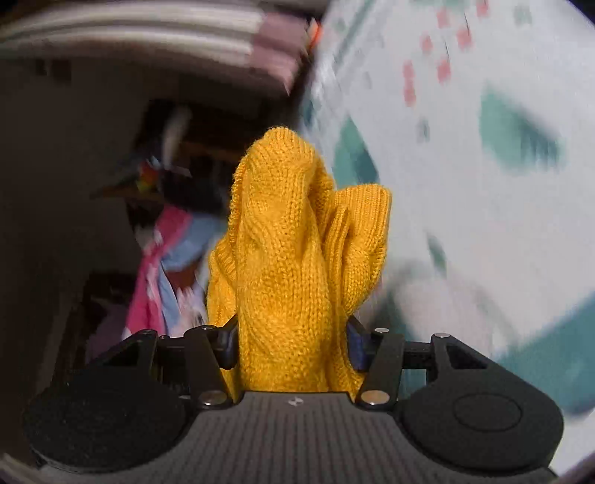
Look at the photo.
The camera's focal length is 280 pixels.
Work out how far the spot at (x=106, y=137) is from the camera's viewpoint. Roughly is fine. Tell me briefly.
1.40 metres or so.
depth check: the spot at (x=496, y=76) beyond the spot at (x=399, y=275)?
No
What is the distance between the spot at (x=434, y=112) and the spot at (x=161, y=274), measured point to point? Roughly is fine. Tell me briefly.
About 1.12 metres apart.
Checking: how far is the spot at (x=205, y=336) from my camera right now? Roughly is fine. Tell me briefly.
0.09 metres or so.
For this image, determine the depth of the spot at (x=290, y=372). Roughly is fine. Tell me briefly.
That's 0.09 metres.
